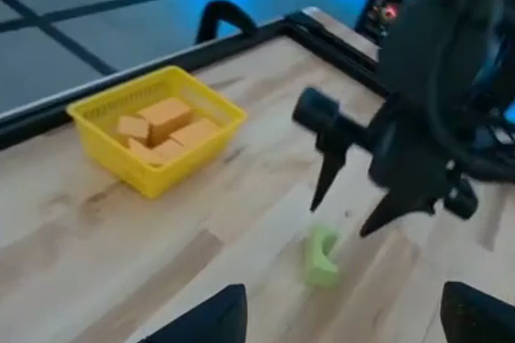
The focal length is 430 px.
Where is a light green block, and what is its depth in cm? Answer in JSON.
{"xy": [320, 269], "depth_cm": 44.0}
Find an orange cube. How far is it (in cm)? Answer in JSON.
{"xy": [165, 113], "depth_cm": 48.7}
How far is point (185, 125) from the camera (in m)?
0.512
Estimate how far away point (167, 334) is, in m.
0.077
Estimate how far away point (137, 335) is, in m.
0.351
